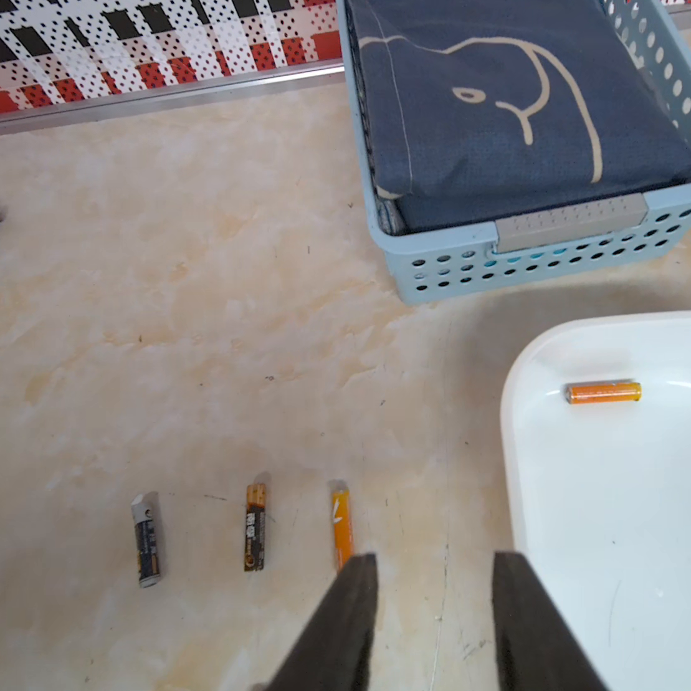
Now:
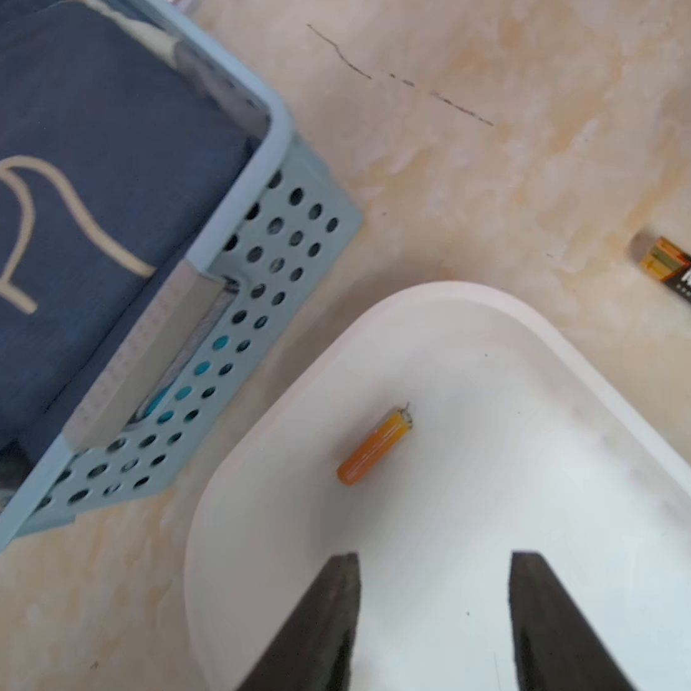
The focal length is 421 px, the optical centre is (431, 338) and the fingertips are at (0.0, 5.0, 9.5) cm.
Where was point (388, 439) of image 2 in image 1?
[620, 395]
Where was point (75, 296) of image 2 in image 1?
[557, 158]
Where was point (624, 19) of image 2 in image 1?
out of view
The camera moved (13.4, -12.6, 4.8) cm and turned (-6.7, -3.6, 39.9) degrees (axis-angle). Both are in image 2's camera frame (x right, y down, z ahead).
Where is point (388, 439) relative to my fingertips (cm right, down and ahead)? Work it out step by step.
Same point in image 1: (620, 395)
Lens distortion: small
Corrected for the turn = (620, 395) rotated by (6.7, 3.6, -39.9) degrees = (628, 202)
Shift in x = 628 - 388 = 240 px
Pixels from centre = 628 - 431 = 197 px
Depth = (focal length * move right - pixels from centre * move ahead) / shift = (421 * 13.4 - 197 * 4.8) / 240 = (5641.4 - 945.6) / 240 = 4695.8 / 240 = 19.6 cm
Right of the camera ≈ -2.0 cm
Down from the camera ≈ 4.4 cm
Offset = (right, down, depth) - fingertips = (-2.0, 4.4, 19.6) - (0.0, 5.0, 9.5) = (-2.0, -0.6, 10.1) cm
Between the fingers? no
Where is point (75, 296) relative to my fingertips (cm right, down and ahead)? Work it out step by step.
Same point in image 1: (557, 158)
Lens distortion: small
Corrected for the turn = (557, 158) rotated by (6.7, 3.6, -39.9) degrees = (419, 45)
Shift in x = 419 - 75 = 344 px
Pixels from centre = 419 - 431 = -12 px
Depth = (focal length * move right - pixels from centre * move ahead) / shift = (421 * 13.4 - (-12) * 4.8) / 344 = (5641.4 - (-57.6)) / 344 = 5699 / 344 = 16.6 cm
Right of the camera = (x - centre x) * depth / focal length = (75 - 431) * 16.6 / 421 = -14.0 cm
Down from the camera = (y - centre y) * depth / focal length = (296 - 338) * 16.6 / 421 = -1.7 cm
Offset = (right, down, depth) - fingertips = (-14.0, -1.7, 16.6) - (0.0, 5.0, 9.5) = (-14.0, -6.7, 7.1) cm
Between the fingers? no
